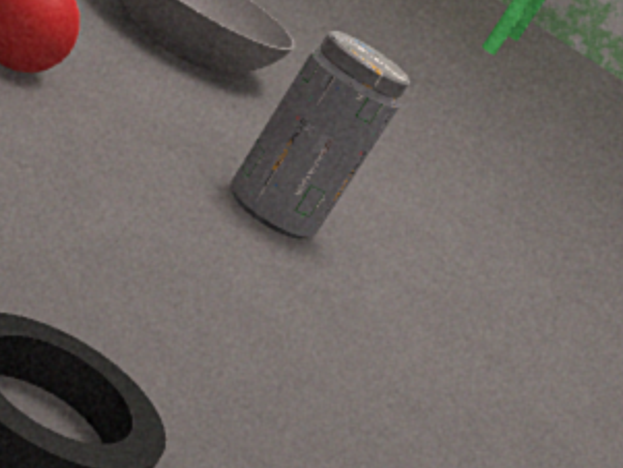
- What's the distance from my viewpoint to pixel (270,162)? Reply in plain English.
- About 108.1cm from the camera.
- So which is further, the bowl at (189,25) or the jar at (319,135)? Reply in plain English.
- The bowl, I'd say.
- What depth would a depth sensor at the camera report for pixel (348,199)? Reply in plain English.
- Estimated at 128.3cm.
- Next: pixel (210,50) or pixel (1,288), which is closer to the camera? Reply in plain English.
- Pixel (1,288) is nearer.
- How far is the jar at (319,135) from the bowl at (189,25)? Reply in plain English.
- About 30.2cm, straight-line.
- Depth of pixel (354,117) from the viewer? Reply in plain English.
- Close to 106.2cm.
